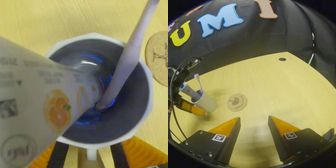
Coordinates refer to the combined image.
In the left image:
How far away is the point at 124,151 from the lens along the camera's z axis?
0.105 metres

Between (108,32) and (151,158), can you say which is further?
(108,32)

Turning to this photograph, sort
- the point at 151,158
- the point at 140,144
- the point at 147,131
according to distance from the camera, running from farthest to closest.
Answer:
1. the point at 147,131
2. the point at 140,144
3. the point at 151,158

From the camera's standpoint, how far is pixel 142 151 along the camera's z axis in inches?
3.95

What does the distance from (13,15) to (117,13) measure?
0.612 feet

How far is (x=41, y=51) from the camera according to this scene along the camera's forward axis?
21.6 cm

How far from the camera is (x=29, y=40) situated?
0.710 feet

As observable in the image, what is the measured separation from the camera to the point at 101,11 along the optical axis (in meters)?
0.224

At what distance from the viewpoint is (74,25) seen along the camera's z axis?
221mm

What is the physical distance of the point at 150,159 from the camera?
87 mm

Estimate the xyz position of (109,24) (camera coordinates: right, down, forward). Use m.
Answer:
(0.042, -0.110, 0.223)

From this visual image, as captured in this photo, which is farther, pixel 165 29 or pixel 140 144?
pixel 165 29

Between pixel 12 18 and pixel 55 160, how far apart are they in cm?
25.3

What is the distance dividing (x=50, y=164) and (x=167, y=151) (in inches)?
8.81

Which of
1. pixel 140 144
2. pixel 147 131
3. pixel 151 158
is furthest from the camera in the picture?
pixel 147 131

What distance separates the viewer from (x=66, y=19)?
221mm

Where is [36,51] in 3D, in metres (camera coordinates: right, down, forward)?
(-0.075, -0.055, 0.216)

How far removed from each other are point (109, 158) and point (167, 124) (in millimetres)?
114

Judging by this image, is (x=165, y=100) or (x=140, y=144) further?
(x=165, y=100)

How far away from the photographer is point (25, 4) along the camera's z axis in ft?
0.720

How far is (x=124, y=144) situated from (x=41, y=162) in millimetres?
70

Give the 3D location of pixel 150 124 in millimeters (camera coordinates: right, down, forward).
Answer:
(104, 75, 213)

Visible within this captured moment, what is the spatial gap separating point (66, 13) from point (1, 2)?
5.62 inches
